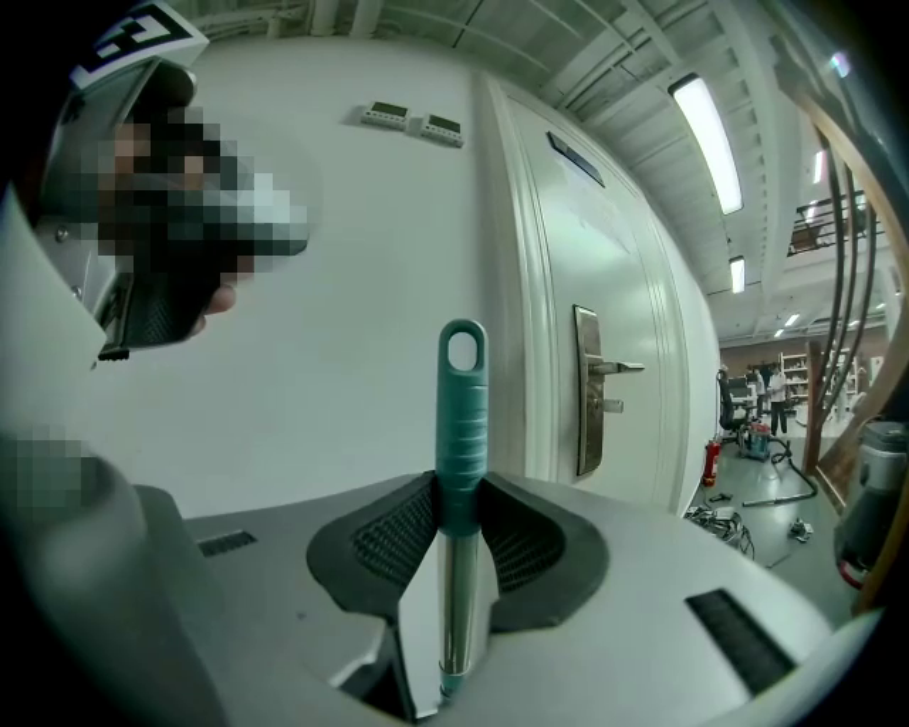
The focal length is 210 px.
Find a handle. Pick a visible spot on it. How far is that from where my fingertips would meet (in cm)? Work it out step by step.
Where the fingertips would meet: at (444, 466), depth ≈ 10.7 cm
Handle: at (462, 398), depth ≈ 10.0 cm
Forward = object depth - fingertip depth = 10.0 - 10.7 = -0.7 cm
Right of the fingertips ≈ 0.9 cm
Down from the fingertips ≈ -3.8 cm
Total distance = √(forward² + right² + down²) = √((-0.7)² + 0.9² + (-3.8)²) = 4.0 cm
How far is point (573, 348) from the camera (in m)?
0.379
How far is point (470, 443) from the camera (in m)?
0.098
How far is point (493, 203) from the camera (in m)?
0.327
